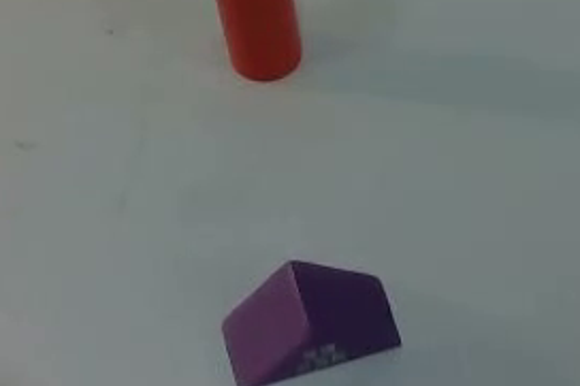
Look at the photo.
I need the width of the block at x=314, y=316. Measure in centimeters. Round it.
That'd be about 4 cm.

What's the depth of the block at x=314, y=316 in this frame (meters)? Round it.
0.42 m or so.

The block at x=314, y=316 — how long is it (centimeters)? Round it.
6 cm, roughly.

